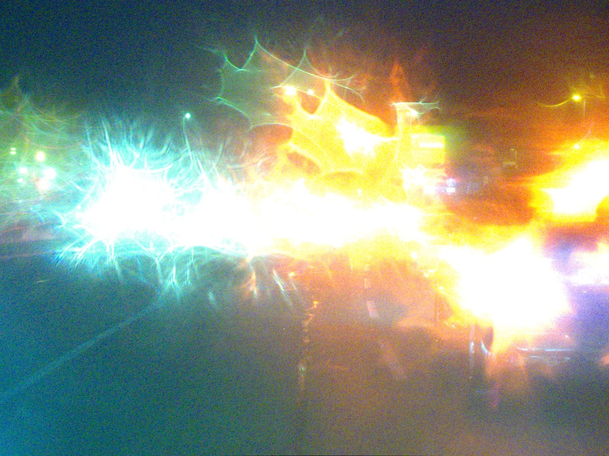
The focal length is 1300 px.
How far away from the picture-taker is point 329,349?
13509mm

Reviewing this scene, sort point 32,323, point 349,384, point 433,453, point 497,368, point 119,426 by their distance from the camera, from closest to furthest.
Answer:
point 433,453, point 119,426, point 497,368, point 349,384, point 32,323

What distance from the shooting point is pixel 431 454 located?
7.81m

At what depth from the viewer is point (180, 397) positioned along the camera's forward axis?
395 inches

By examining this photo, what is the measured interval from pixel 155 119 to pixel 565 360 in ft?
147

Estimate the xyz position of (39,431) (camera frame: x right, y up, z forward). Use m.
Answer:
(-1.75, -1.33, 8.60)

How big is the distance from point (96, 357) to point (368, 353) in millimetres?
2702

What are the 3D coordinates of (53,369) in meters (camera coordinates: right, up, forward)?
(-2.25, -1.27, 11.73)

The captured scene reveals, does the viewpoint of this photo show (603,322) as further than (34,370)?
No

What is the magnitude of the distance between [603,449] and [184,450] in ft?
8.97

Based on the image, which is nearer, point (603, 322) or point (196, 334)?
point (603, 322)

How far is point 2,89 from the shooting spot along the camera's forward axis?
193 ft

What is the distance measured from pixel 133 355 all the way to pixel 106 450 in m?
5.15

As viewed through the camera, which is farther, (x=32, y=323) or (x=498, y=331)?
(x=32, y=323)

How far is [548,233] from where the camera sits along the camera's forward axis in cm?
925

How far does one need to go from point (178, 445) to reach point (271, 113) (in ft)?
185

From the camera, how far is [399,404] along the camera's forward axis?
32.4 ft

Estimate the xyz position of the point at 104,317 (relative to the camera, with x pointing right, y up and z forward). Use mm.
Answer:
(-2569, -1148, 16825)

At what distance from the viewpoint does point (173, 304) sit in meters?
19.3

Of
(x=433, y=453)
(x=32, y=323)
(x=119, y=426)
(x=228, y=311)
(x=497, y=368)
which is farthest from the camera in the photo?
(x=228, y=311)

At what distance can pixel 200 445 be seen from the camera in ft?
26.6

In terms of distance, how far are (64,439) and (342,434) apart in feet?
5.87

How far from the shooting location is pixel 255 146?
64188 millimetres
